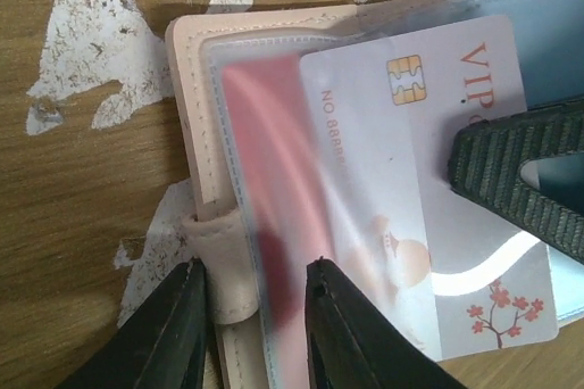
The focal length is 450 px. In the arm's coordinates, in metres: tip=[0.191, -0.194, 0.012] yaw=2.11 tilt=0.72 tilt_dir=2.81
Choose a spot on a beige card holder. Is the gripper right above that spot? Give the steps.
Beige card holder: at (216, 233)
Spot straight below the gripper: (255, 289)
Error right in the picture ~ -0.009 m
Error up in the picture ~ 0.014 m
Picture right, in the arm's axes = (cos(yaw), sin(yaw)) = (cos(2.11), sin(2.11)) = (-0.513, 0.858)
Picture up, in the arm's axes = (-sin(yaw), cos(yaw)) = (-0.858, -0.513)
Move = error right * picture right + error up * picture up = -0.009 * (-0.513, 0.858) + 0.014 * (-0.858, -0.513) = (-0.007, -0.015) m
Target = tip + move = (0.191, -0.194) + (-0.007, -0.015) = (0.184, -0.209) m
Distance to move = sqrt((-0.007)**2 + (-0.015)**2) = 0.017 m
Lined up (within 0.02 m)? 0.017 < 0.02, so yes
